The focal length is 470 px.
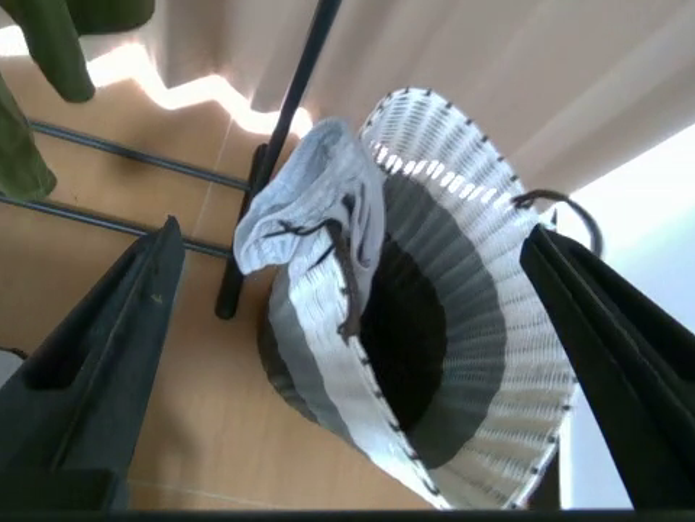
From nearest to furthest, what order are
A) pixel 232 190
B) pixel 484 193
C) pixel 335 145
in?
pixel 335 145 < pixel 484 193 < pixel 232 190

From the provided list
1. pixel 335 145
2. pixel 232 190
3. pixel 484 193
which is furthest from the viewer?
pixel 232 190

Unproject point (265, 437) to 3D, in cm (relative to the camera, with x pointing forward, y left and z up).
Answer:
(84.7, 14.9, -32.0)

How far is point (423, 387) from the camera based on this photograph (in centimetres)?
84.1

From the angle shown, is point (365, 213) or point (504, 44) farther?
point (504, 44)

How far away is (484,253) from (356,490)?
0.502m

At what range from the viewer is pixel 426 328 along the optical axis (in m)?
0.893

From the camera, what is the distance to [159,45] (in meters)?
0.874

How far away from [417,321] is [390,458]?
0.399 meters

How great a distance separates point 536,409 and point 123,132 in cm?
85.5

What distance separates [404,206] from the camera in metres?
0.806

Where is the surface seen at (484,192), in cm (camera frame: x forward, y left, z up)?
(68.7, -19.4, 9.8)

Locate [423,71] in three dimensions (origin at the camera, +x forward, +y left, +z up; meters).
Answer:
(0.975, -0.154, 0.387)

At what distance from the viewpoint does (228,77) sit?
97.4 centimetres

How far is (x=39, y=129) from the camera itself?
0.837m

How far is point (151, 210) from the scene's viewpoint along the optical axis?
883 millimetres

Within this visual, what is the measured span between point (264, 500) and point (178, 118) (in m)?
0.747

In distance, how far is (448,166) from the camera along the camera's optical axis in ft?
2.299

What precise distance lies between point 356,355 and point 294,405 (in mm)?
386

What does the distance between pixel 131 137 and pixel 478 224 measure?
0.668 metres

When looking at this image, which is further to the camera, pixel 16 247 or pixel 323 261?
pixel 16 247

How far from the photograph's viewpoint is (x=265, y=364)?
84.9cm

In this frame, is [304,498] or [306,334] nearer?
[306,334]
